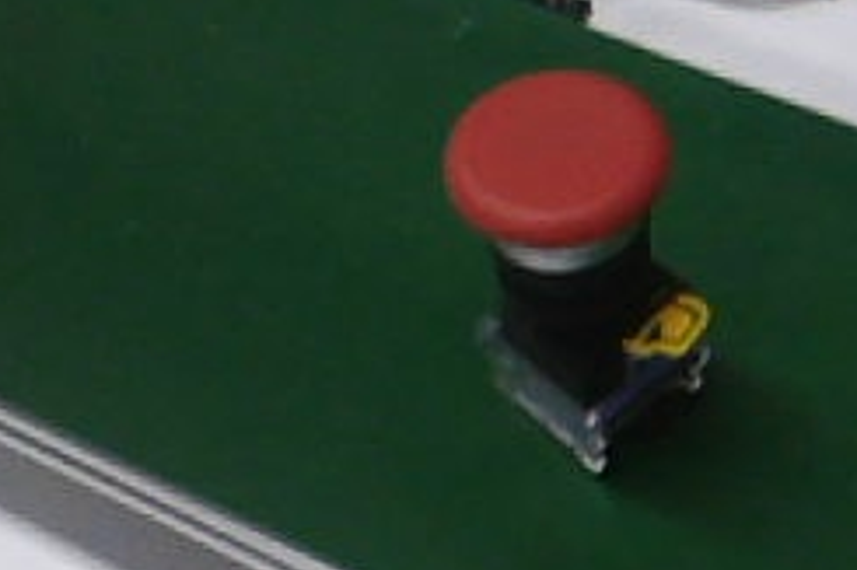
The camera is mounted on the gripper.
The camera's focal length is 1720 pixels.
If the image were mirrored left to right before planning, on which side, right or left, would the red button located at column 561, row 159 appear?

left

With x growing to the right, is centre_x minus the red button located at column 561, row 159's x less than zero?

yes

